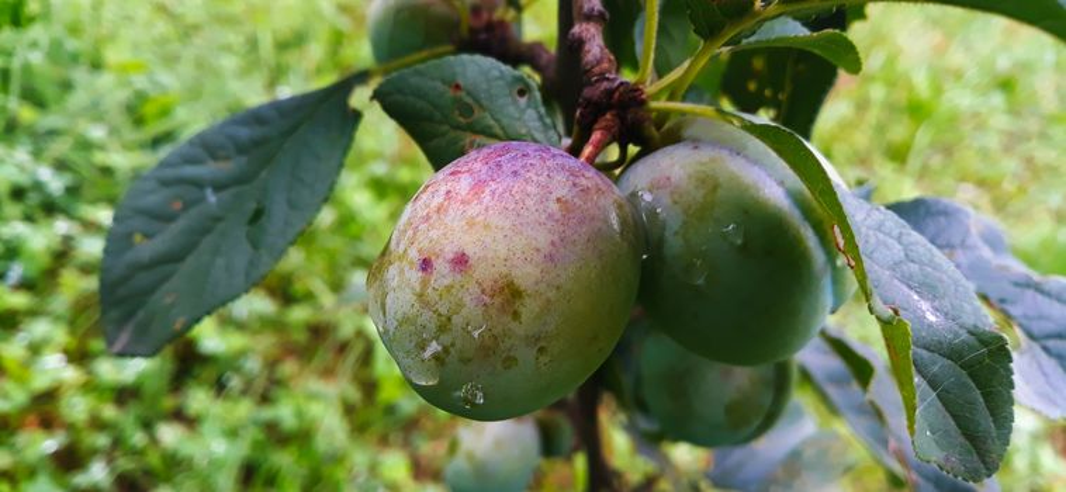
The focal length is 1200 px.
How distant is the twig at (508, 47) from the leaf stem at (688, 110) (centimeters)?

7.4 centimetres

For this image, determine the depth of the spot at pixel (741, 191). (Unit: centimeters)

18.1 centimetres

Camera-wise, the plum with purple blush at (508, 280) or the leaf stem at (688, 110), which is closer?

the plum with purple blush

Find the distance between the twig at (508, 47) and the camera. (Unit: centimeters)

25.0 centimetres

which is nearer, the spot at pixel (471, 94) or the plum cluster at (608, 255)

the plum cluster at (608, 255)

What's the z-distance of the green leaf at (917, 322) from the camera (centimeters)?

16.3 centimetres

What is the depth value of the spot at pixel (706, 267) (centimeters)?

18.0 centimetres

Depth of the spot at pixel (469, 253) from the viewer (centimeters)?

15.8 centimetres

